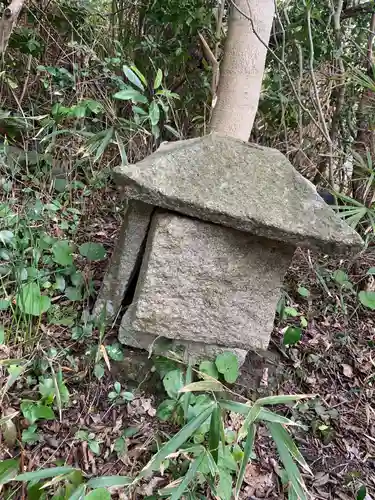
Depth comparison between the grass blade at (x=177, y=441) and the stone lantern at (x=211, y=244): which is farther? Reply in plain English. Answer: The stone lantern, by depth.
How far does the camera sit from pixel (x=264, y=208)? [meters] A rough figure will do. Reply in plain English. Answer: 1.3 meters, roughly.
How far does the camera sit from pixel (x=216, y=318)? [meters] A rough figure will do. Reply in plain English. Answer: Depth: 1.5 meters.
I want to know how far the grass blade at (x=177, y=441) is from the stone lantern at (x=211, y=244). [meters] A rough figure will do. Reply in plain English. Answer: About 0.4 meters.
